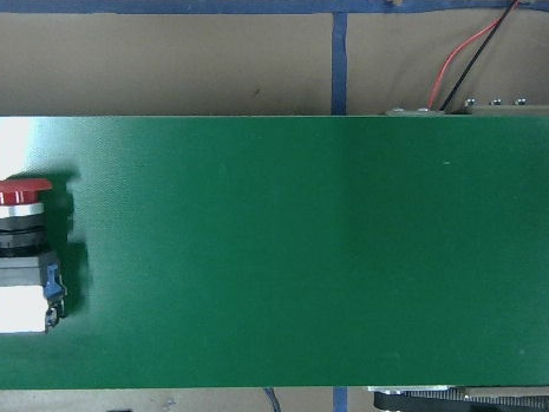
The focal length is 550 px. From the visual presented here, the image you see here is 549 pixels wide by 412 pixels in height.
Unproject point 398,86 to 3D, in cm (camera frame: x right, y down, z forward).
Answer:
(8.3, -8.0, 37.5)

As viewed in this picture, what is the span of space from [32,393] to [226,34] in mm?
277

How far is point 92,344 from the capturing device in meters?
0.296

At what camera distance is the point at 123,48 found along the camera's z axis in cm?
36.5

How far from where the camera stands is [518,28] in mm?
378

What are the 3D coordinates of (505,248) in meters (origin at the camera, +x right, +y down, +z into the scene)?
(0.128, 0.024, 0.308)

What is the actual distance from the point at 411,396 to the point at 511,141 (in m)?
0.159

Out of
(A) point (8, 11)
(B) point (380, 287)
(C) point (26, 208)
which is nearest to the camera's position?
(C) point (26, 208)

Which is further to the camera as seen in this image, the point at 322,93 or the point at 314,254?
the point at 322,93

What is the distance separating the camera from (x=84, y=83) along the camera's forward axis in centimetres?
36.5

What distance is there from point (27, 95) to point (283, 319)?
0.226 meters

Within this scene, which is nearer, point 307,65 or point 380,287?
point 380,287

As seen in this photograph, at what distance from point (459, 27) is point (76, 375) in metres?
0.325

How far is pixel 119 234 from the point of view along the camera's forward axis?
29.8 cm

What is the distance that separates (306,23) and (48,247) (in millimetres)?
218

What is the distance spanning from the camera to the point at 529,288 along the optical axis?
30.9 centimetres

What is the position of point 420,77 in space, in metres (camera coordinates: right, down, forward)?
(0.098, -0.086, 0.375)

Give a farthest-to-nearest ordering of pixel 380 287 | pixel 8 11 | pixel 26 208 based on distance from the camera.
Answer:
1. pixel 8 11
2. pixel 380 287
3. pixel 26 208

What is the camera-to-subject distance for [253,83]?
0.370 metres

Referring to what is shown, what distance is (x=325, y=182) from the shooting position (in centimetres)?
30.3

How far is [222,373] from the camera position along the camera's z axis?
11.74 inches

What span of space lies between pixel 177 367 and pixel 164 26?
0.722 ft
